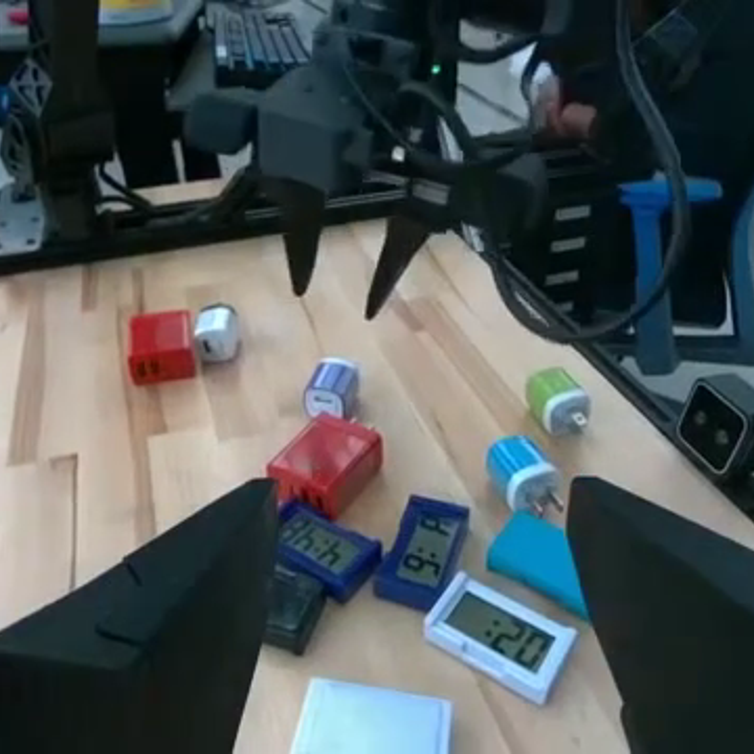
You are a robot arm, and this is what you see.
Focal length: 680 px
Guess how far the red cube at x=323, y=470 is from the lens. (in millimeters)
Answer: about 380 mm
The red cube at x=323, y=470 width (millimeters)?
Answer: about 60 mm
